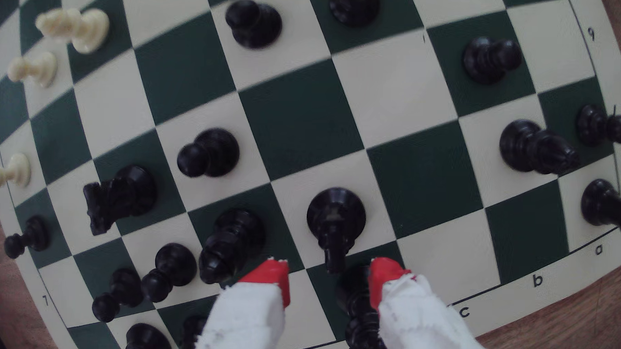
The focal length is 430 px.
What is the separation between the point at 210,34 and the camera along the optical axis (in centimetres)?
14.8

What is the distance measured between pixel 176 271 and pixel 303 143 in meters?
0.070

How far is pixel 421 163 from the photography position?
149 mm

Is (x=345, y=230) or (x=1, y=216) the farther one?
(x=1, y=216)

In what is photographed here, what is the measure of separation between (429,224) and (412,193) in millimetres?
14

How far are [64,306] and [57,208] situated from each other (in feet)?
0.184

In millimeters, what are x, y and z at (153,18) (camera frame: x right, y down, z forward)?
(-65, -64, 148)

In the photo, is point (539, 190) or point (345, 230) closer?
point (345, 230)

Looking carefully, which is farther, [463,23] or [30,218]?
[30,218]

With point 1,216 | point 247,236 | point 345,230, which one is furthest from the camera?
point 1,216

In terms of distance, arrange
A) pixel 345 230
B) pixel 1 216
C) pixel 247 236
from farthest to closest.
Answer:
pixel 1 216 → pixel 247 236 → pixel 345 230

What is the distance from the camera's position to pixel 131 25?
14.9 centimetres

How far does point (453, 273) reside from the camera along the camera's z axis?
0.155 metres

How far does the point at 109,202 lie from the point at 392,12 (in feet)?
0.400

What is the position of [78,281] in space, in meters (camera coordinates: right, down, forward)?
(-0.116, 0.052, 0.171)

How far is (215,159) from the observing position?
146 mm

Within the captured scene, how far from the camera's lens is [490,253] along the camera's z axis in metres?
0.153

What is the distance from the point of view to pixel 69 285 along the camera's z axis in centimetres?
17.2

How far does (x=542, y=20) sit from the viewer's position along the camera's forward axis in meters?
0.135

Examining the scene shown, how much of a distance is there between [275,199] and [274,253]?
0.021m

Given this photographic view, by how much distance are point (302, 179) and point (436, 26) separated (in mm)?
75

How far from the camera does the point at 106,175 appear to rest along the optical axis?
16.0cm

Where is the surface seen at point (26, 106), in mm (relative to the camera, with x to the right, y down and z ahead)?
(-145, -36, 160)
